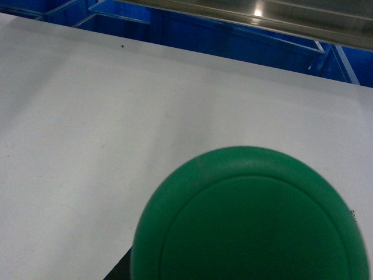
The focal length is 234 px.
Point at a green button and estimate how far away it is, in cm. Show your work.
Pixel: (250, 216)
Endpoints: (143, 213), (351, 213)
Apparent size = 351 − 143 = 208 px
Actual size ≈ 6.0 cm
Depth = focal length × actual size ÷ apparent size = 234 × 6.0 ÷ 208 = 6.8 cm
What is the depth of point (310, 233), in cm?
6.0
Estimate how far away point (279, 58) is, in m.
0.65
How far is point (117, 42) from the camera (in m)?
0.40
